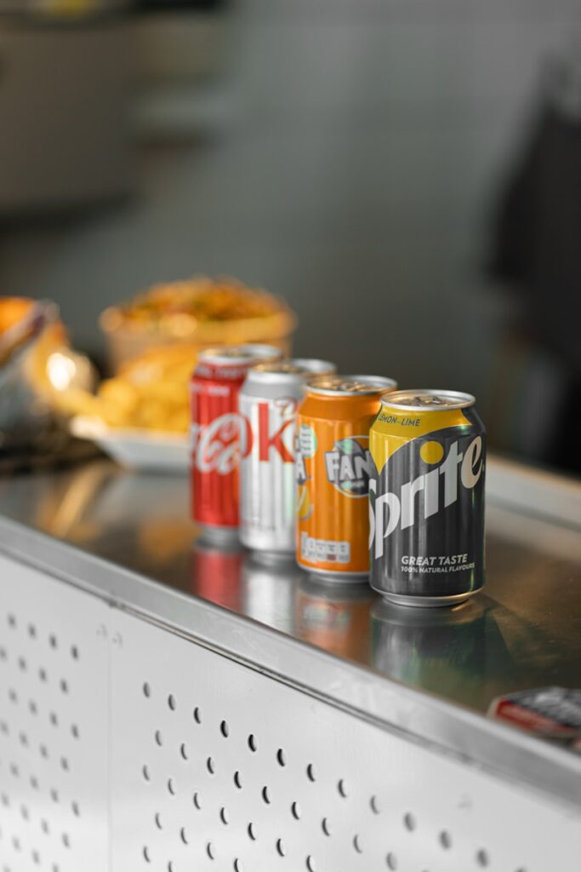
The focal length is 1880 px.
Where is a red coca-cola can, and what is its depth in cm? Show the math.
Location: (219, 433)
Opposite edges: (211, 535), (228, 347)
Size in the image = sqrt((228 - 211)**2 + (535 - 347)**2) = 189 px
True size ~ 11.9 cm
Depth = focal length * true size / size in the image = 1880 * 11.9 / 189 = 118.4 cm
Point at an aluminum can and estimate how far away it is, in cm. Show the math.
Location: (427, 497)
Opposite edges: (427, 391), (427, 605)
Size in the image = 605 - 391 = 214 px
True size ~ 11.8 cm
Depth = focal length * true size / size in the image = 1880 * 11.8 / 214 = 103.7 cm
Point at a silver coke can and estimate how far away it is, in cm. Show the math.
Location: (271, 451)
Opposite edges: (263, 549), (281, 361)
Size in the image = sqrt((281 - 263)**2 + (549 - 361)**2) = 189 px
True size ~ 11.5 cm
Depth = focal length * true size / size in the image = 1880 * 11.5 / 189 = 114.4 cm
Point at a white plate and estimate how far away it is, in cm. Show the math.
Location: (136, 445)
Opposite edges: (71, 427), (188, 461)
Size in the image = sqrt((188 - 71)**2 + (461 - 427)**2) = 122 px
True size ~ 9.1 cm
Depth = focal length * true size / size in the image = 1880 * 9.1 / 122 = 140.2 cm
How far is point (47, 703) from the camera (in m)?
1.224
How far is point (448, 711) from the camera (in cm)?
95.2
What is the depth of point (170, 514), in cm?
129.8
